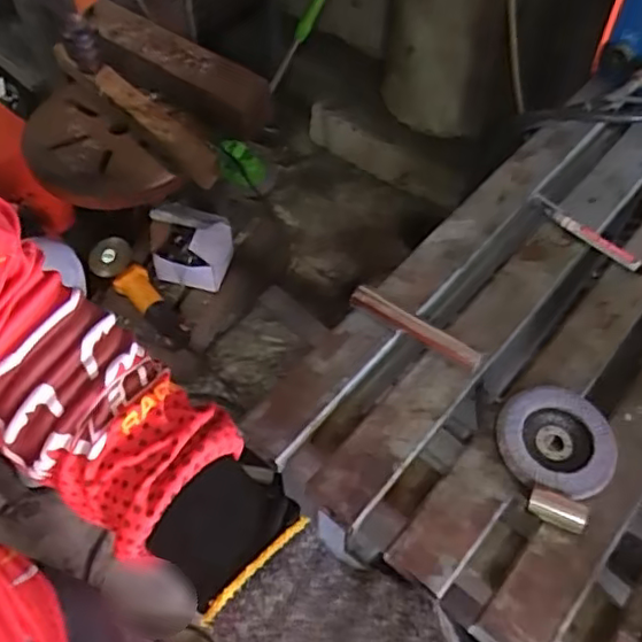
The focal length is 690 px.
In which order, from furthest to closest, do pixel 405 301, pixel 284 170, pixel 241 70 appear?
pixel 284 170 → pixel 241 70 → pixel 405 301

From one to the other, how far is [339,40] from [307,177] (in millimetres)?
370

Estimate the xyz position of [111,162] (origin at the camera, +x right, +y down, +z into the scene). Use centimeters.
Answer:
(-32.6, -24.8, 106.8)

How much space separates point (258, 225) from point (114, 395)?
4.127 ft

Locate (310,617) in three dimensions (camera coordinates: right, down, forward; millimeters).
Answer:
(-4, 128, 308)

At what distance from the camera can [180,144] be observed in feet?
3.391

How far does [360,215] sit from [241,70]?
736 millimetres

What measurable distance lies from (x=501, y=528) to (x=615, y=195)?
354mm

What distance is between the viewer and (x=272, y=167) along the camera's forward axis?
177.7 cm

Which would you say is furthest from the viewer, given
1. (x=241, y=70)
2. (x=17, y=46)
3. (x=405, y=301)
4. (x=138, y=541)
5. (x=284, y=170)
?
(x=284, y=170)

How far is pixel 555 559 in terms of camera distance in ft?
1.643

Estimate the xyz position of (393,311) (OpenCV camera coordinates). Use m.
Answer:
(0.063, -0.009, 0.598)

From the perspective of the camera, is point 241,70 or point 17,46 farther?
point 17,46

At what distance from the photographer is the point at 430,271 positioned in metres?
0.642

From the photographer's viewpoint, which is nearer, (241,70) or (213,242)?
(241,70)

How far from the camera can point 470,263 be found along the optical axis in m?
0.646

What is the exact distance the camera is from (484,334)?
0.594m

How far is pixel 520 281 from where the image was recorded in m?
0.629

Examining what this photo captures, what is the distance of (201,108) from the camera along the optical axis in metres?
1.086

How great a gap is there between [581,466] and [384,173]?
126.9cm

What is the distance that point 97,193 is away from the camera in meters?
1.060

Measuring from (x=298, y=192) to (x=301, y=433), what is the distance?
1.288 metres

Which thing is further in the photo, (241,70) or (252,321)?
(252,321)
